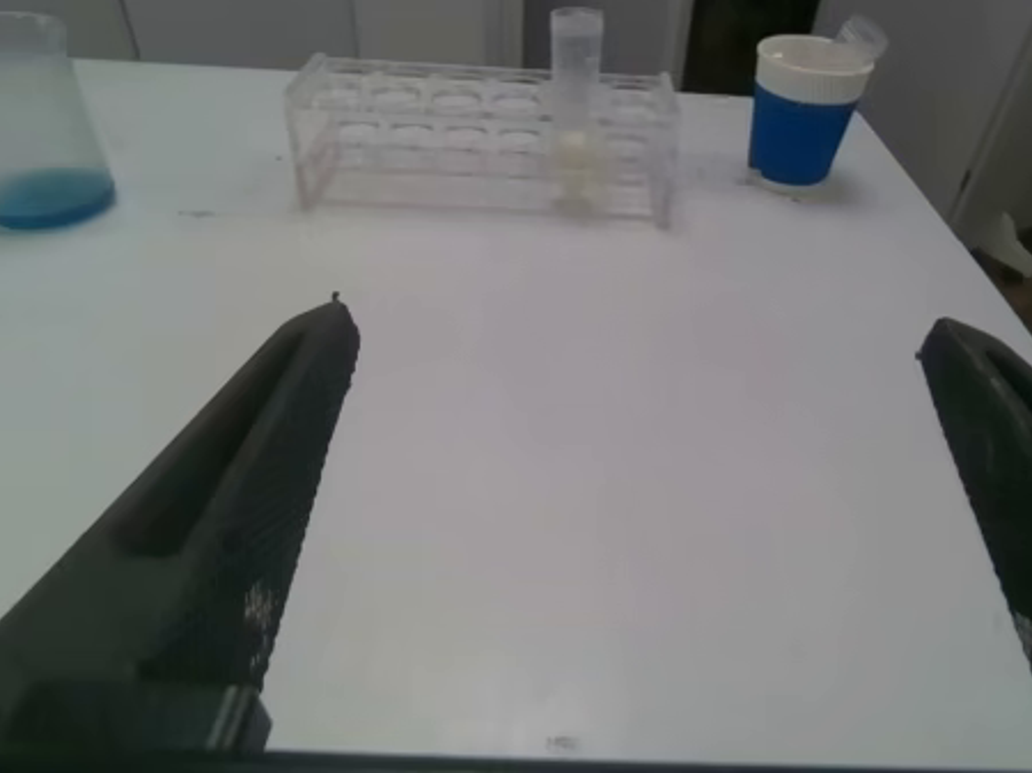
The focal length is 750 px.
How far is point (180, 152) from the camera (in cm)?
52.9
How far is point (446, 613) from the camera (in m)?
0.27
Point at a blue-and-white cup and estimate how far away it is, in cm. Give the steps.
Pixel: (815, 69)
Endpoints: (805, 186), (817, 37)
Apparent size = sqrt((817 - 805)^2 + (186 - 37)^2) = 149 px
Actual size: about 10.1 cm
Depth = focal length * actual size / apparent size = 750 * 10.1 / 149 = 50.8 cm
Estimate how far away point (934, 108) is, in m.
1.54
